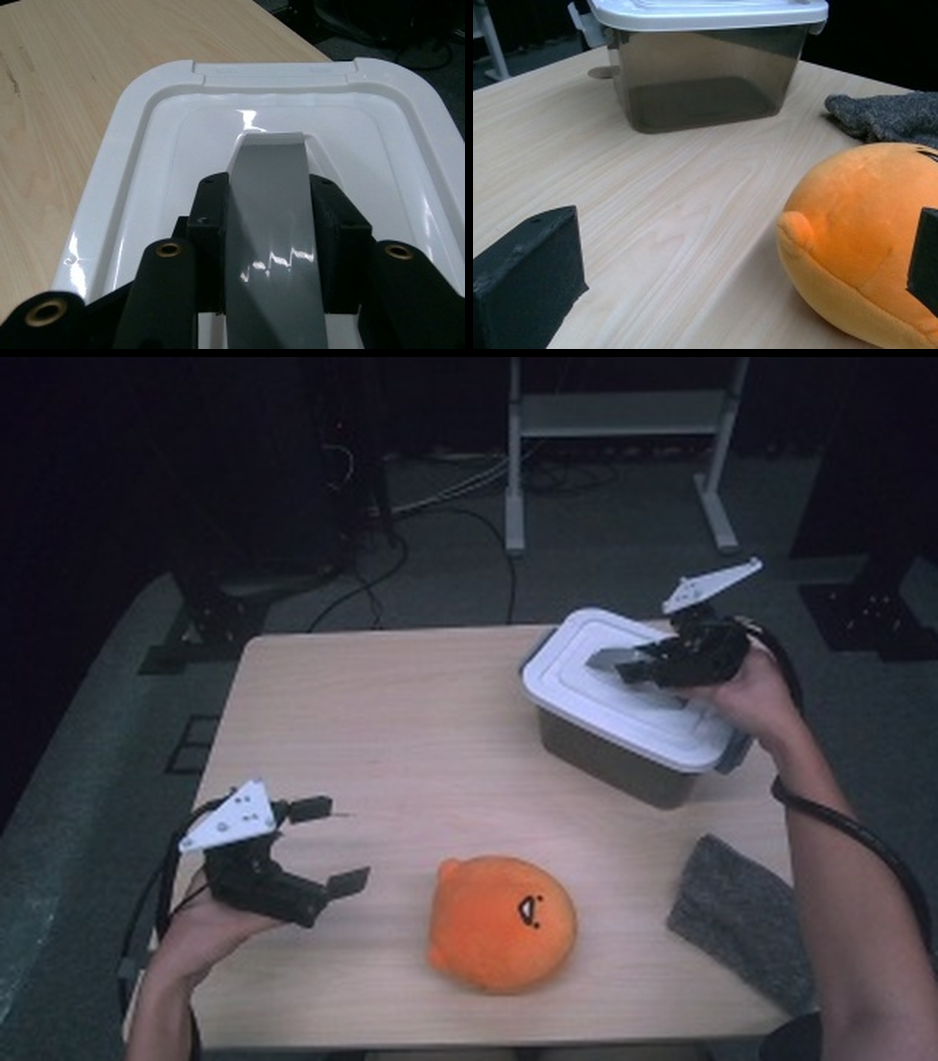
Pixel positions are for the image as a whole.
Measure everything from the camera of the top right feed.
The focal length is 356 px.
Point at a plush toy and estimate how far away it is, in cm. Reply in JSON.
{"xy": [883, 238], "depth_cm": 17.7}
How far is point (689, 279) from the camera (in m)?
0.256
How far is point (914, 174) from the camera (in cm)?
19.6
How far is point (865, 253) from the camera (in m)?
0.179
